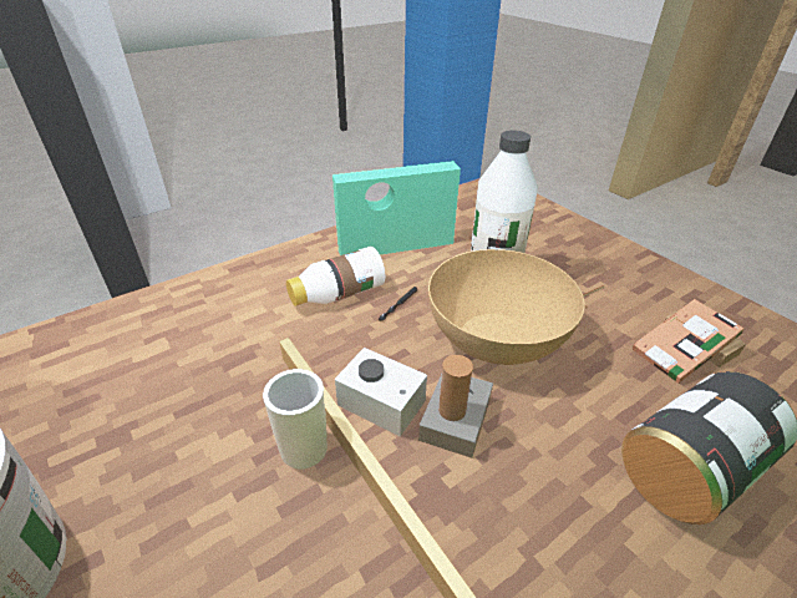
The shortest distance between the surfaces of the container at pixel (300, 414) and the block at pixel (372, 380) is 0.030 m.
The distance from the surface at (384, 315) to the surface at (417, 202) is 0.160 m.
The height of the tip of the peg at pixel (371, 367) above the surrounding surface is 0.006 m.
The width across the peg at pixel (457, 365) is 0.023 m.
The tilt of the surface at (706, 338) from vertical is 74°.
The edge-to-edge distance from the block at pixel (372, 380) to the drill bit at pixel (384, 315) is 0.075 m.
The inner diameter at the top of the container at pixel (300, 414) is 0.037 m.
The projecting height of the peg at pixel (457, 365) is 0.054 m.
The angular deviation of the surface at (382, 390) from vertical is 90°.
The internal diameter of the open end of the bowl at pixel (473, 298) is 0.146 m.
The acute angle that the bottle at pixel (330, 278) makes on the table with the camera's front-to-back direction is 59°.
